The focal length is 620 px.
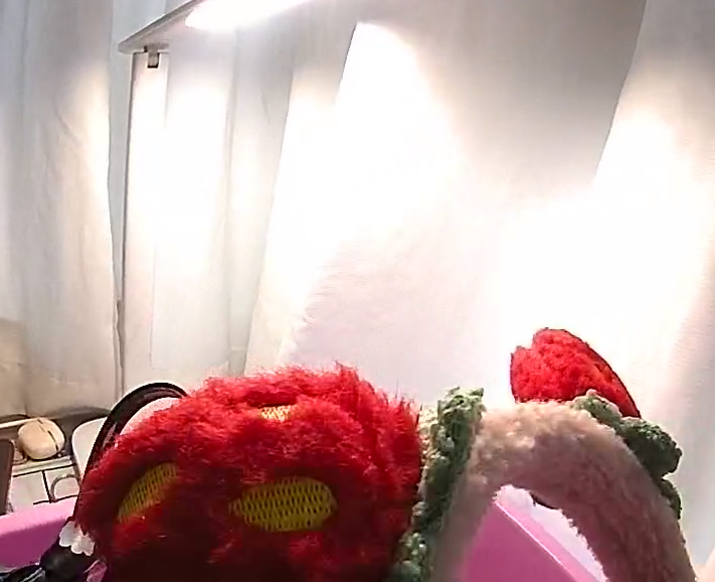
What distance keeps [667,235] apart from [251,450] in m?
0.23

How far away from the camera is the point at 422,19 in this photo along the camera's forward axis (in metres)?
0.34

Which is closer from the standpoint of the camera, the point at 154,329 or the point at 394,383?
the point at 394,383

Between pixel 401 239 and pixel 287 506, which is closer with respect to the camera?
pixel 287 506

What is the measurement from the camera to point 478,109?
0.36m

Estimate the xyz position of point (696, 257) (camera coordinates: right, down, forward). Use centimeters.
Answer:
(14.6, -2.2, 23.9)

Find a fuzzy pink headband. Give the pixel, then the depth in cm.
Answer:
(611, 508), 10.9 cm

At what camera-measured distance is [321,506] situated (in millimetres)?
82

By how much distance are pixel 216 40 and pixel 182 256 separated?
21.3 centimetres

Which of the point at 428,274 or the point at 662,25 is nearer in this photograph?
the point at 662,25

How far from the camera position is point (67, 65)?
47.5 centimetres

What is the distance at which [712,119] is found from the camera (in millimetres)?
224

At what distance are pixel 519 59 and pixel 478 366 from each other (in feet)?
0.70

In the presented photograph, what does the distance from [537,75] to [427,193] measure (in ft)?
0.34

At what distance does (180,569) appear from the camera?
77mm

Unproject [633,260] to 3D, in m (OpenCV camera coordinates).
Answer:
(0.129, -0.020, 0.270)

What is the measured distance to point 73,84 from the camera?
47.9 centimetres

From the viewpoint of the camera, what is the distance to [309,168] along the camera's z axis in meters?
0.52
